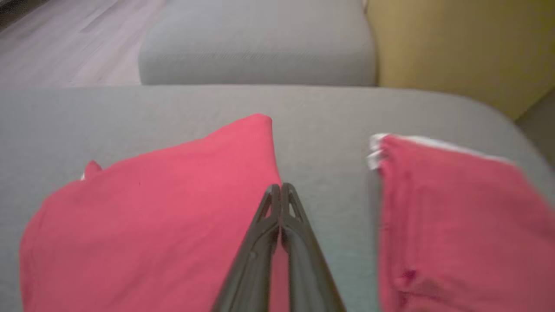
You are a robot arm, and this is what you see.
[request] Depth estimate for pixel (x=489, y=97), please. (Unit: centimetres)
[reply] The camera is 39.0 cm from pixel (x=489, y=97).
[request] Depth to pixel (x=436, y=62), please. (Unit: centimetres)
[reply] Looks like 35.9 cm.
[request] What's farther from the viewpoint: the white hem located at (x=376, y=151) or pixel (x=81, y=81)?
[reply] Pixel (x=81, y=81) is the more distant one.
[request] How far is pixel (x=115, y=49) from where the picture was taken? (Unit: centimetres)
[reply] About 114.5 cm.
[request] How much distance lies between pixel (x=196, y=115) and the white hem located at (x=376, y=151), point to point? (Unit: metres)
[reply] About 0.219 m.
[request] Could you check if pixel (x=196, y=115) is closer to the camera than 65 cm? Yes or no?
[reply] Yes.
